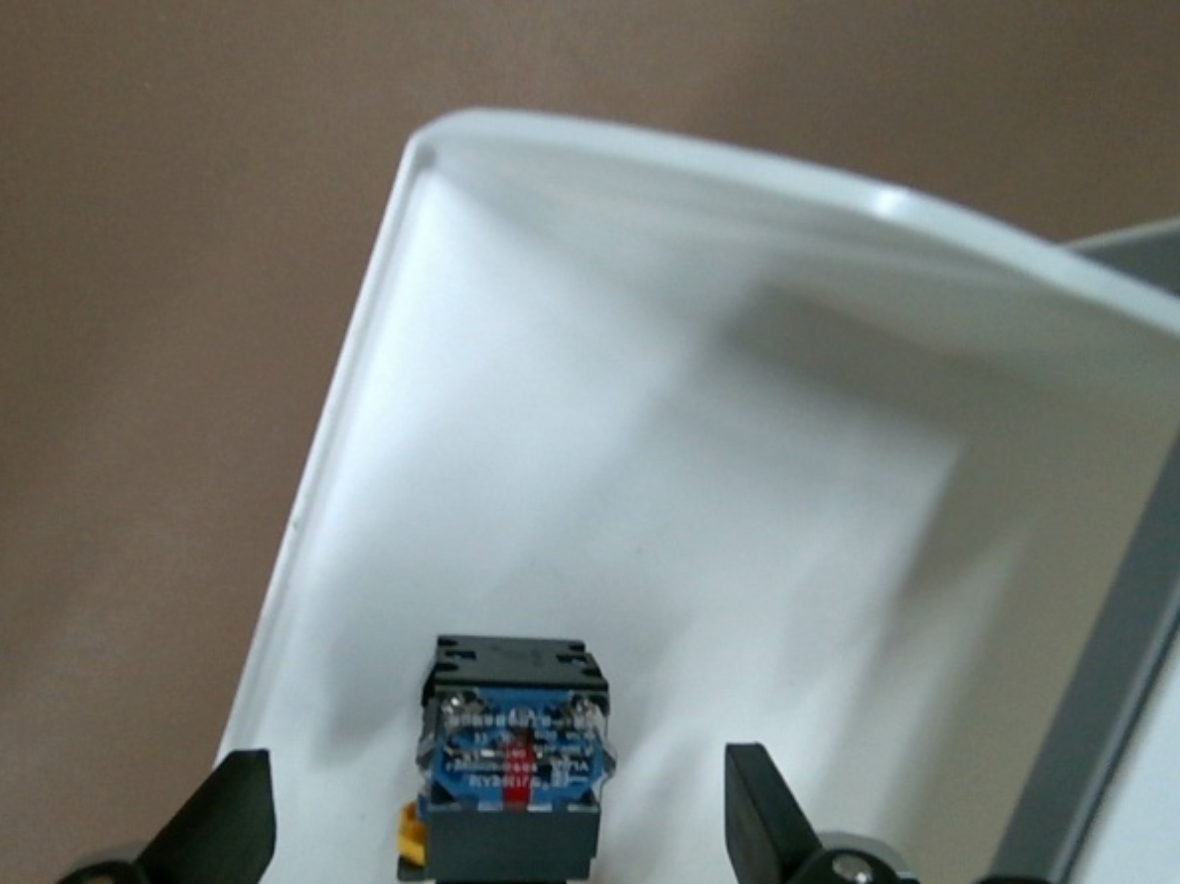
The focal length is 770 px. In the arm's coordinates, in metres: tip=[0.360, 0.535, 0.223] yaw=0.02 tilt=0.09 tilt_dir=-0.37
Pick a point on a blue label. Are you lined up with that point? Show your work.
Blue label: pixel (515, 765)
Where the gripper would land: (498, 759)
Offset right in the picture ~ 0.003 m
Offset up in the picture ~ 0.009 m
Picture right, in the arm's axes = (cos(yaw), sin(yaw)) = (cos(0.02), sin(0.02)) = (1.000, 0.020)
Picture up, in the arm's axes = (-sin(yaw), cos(yaw)) = (-0.020, 1.000)
Move = offset right * picture right + offset up * picture up = 0.003 * (1.000, 0.020) + 0.009 * (-0.020, 1.000) = (0.003, 0.009) m
Goal = tip + move = (0.360, 0.535) + (0.003, 0.009) = (0.363, 0.544) m
Length of the move = sqrt(0.003**2 + 0.009**2) = 0.009 m
Lined up (within 0.02 m)? 0.009 < 0.02, so yes
